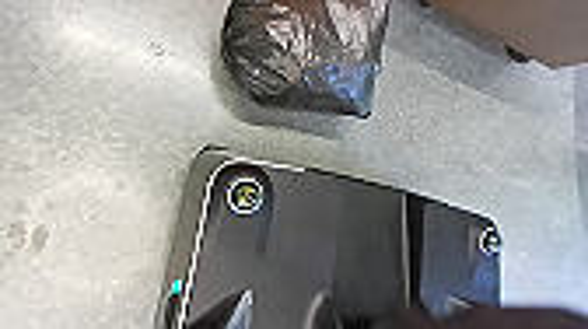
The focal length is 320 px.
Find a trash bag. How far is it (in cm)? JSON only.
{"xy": [306, 64], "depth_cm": 62.3}
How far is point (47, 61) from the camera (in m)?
0.650
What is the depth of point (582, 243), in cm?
139.2
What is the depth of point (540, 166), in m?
1.271
